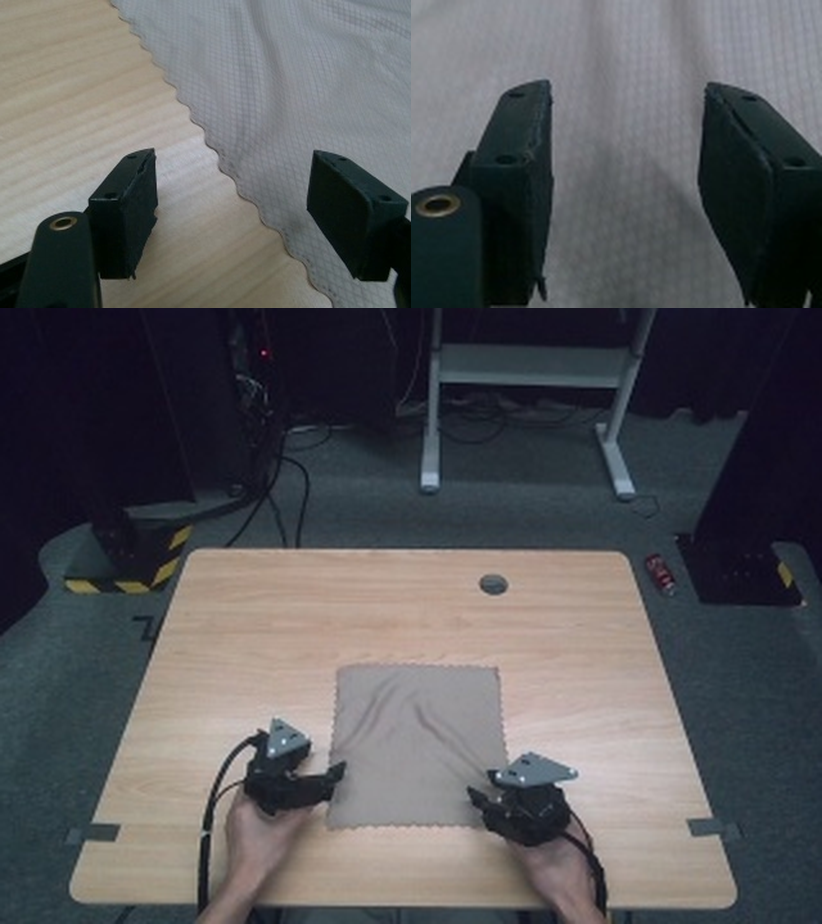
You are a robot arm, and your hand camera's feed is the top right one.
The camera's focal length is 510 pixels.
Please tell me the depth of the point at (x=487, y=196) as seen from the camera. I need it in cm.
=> Approx. 7.3cm.
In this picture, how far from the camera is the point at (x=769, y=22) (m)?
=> Approx. 0.142m.
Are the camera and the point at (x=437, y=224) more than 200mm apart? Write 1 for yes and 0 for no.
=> 0
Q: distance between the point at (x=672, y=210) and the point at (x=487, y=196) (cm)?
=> Approx. 5.4cm.
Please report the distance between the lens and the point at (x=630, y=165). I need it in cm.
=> Approx. 12.1cm.
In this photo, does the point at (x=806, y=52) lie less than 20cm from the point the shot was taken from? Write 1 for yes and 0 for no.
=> 1
